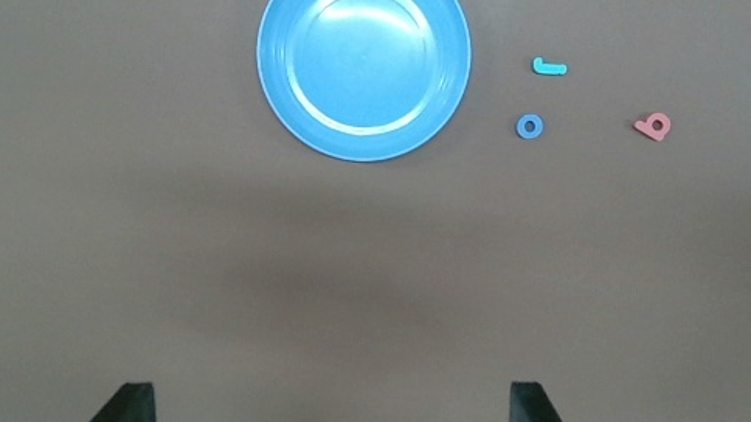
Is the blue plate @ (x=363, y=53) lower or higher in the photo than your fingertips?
higher

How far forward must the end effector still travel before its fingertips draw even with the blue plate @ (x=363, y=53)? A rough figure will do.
42cm

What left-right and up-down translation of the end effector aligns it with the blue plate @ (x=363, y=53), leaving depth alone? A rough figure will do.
0cm to the right and 13cm up

